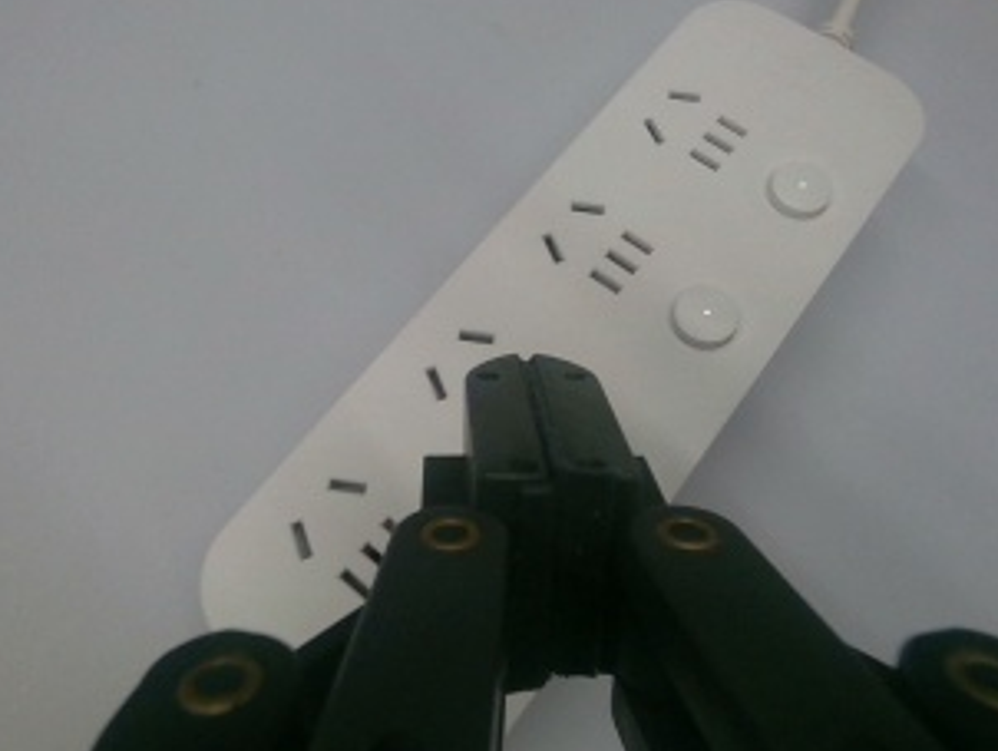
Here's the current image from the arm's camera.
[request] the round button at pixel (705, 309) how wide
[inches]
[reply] 0.6
